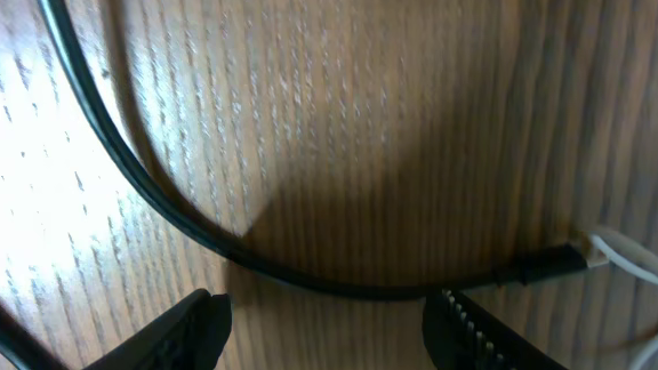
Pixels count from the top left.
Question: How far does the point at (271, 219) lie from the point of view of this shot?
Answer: ~101 millimeters

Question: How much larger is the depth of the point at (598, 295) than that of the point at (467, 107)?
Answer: ~27 millimeters

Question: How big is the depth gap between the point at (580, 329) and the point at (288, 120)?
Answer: ~36 millimeters

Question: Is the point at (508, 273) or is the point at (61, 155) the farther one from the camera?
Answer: The point at (508, 273)

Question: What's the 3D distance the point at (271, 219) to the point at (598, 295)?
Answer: ~115 millimeters

